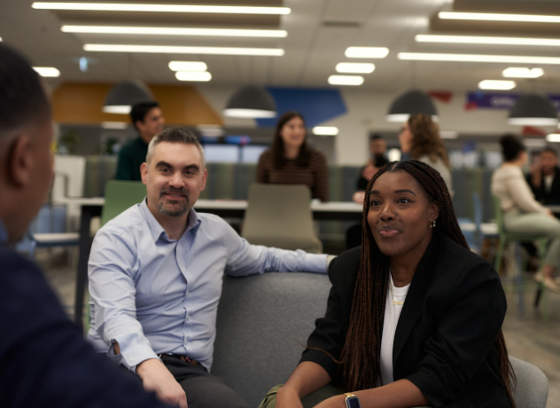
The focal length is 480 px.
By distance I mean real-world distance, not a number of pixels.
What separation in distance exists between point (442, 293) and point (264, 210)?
2.09 meters

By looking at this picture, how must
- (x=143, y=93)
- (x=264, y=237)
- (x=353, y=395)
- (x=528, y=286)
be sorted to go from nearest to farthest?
(x=353, y=395), (x=264, y=237), (x=528, y=286), (x=143, y=93)

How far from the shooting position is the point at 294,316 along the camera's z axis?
5.57 feet

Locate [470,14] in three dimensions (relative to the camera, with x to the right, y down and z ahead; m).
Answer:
(2.16, -2.14, 5.40)

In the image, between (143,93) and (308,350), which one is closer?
(308,350)

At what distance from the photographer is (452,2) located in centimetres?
525

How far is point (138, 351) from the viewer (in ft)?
3.99

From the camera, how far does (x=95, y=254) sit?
1425mm

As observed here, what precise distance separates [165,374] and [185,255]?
0.47m

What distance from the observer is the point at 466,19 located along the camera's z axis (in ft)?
18.7

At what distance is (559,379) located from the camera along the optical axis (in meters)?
2.78

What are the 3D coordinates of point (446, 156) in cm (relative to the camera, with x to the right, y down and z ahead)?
(123, -35, 354)

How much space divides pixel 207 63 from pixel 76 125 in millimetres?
4048

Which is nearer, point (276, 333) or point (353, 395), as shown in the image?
point (353, 395)

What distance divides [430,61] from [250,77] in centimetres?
343

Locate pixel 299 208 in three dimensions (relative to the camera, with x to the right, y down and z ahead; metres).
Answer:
(0.13, 0.03, 3.17)

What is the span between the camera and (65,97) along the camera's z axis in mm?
9891

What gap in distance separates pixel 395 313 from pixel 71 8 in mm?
5454

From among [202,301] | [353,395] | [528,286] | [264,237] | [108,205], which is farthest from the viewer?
[528,286]

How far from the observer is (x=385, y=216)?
4.38 ft

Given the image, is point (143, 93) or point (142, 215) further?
point (143, 93)

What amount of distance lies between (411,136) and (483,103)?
7.64m

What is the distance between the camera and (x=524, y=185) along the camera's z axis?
423 cm
